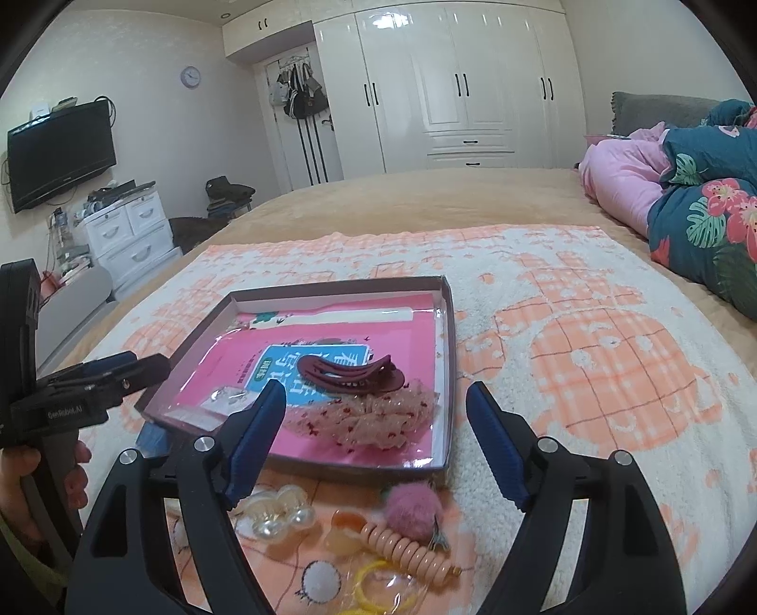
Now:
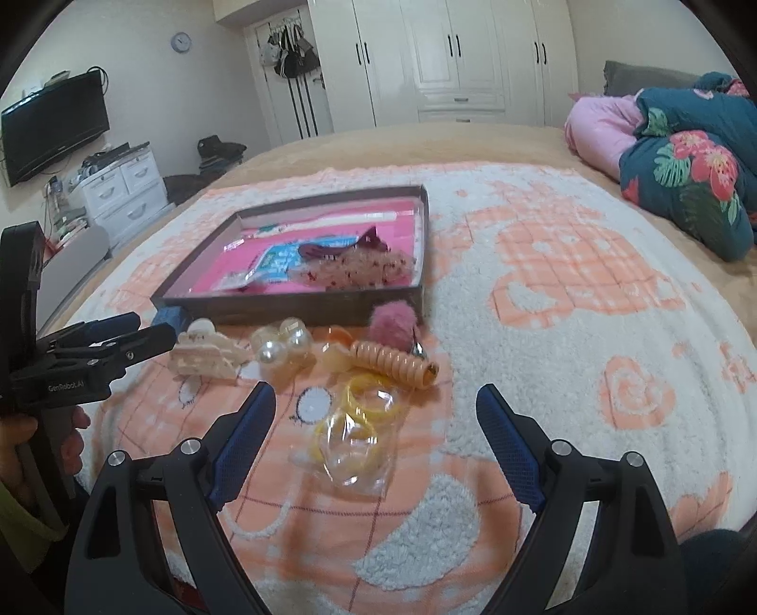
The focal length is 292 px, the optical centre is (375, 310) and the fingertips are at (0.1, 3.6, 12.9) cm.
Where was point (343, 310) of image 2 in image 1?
[352, 478]
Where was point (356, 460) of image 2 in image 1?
out of view
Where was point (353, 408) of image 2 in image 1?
[365, 605]
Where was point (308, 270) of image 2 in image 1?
[308, 419]
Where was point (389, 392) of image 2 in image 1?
[404, 578]
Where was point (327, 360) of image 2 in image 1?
[334, 544]
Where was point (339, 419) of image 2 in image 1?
out of view
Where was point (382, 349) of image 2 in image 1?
[399, 542]
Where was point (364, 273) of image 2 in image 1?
[375, 425]
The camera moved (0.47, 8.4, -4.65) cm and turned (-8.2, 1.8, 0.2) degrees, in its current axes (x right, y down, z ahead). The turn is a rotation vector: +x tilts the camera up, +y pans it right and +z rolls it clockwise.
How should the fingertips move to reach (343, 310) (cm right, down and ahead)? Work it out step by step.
Match in image 1: (352, 478)
Lens distortion: too large to triangulate
Estimated depth ≈ 22.5 cm
Right of the camera = (x − centre x) × depth ÷ focal length = (343 − 375) × 22.5 ÷ 292 = -2.5 cm
Down from the camera = (y − centre y) × depth ÷ focal length = (310 − 310) × 22.5 ÷ 292 = 0.0 cm
From the fingertips = (right, down, depth) − fingertips = (-2.5, 0.0, 22.5) − (0.1, 3.6, 12.9) = (-2.6, -3.6, 9.6) cm
Is that point where the fingertips would close? no
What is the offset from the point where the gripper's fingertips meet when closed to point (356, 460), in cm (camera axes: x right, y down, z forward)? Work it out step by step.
Match in image 1: out of view, so can't triangulate
Estimated depth ≈ 13.6 cm
Right of the camera ≈ -1.0 cm
Down from the camera ≈ 7.7 cm
From the fingertips = (right, down, depth) − fingertips = (-1.0, 7.7, 13.6) − (0.1, 3.6, 12.9) = (-1.1, 4.1, 0.7) cm
Is that point where the fingertips would close? no
